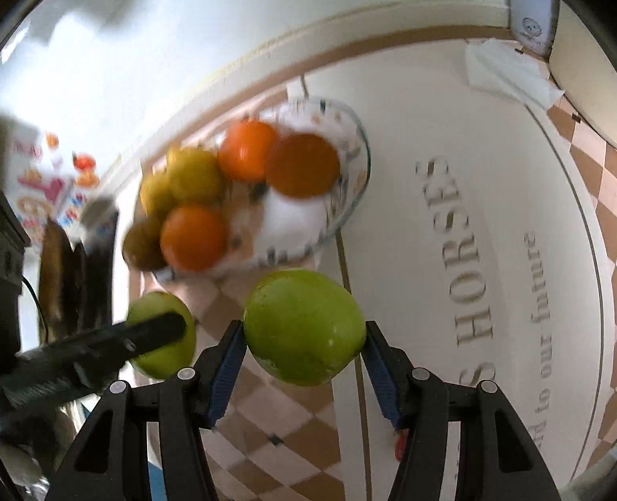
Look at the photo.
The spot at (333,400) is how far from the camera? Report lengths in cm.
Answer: 15.7
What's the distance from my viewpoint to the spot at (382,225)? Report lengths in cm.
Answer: 17.2
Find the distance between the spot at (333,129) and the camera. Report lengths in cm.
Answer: 19.1
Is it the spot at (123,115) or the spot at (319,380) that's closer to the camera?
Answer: spot at (319,380)
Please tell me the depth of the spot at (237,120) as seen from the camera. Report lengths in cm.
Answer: 27.0
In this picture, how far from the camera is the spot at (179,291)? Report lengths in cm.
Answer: 24.5
